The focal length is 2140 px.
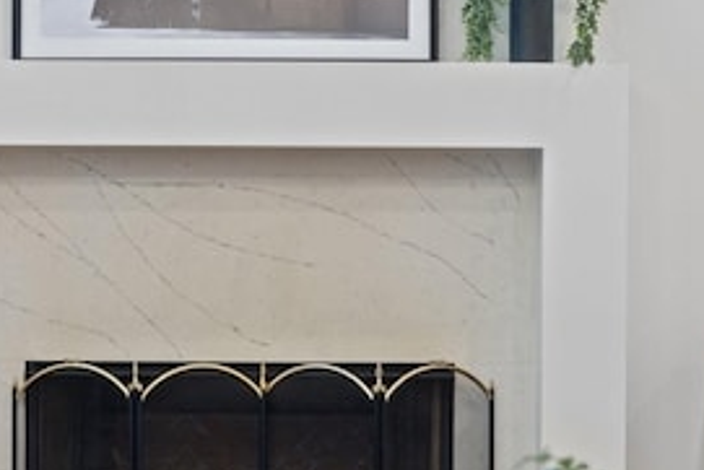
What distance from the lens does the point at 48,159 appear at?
205 inches

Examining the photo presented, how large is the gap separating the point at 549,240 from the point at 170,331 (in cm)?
95

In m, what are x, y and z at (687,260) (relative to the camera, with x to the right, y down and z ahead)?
(0.82, 0.06, 5.27)

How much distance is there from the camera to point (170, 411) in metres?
5.12

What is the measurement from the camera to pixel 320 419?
16.8 ft

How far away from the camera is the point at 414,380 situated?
5.11 m

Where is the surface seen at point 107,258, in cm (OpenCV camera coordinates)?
(-60, 6, 522)

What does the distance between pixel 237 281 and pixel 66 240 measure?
0.43 m

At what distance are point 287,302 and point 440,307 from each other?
14.8 inches

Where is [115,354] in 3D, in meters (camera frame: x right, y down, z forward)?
(-0.58, 0.29, 5.22)

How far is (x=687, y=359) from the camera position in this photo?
526cm

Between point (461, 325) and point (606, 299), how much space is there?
15.4 inches

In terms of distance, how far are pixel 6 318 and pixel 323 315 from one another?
0.77 m

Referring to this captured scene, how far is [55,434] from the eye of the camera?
5140mm

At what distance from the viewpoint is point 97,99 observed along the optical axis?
5050 millimetres

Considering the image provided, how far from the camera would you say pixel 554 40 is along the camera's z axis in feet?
17.2

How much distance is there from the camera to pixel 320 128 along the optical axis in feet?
16.6

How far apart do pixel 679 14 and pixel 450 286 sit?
2.86 feet
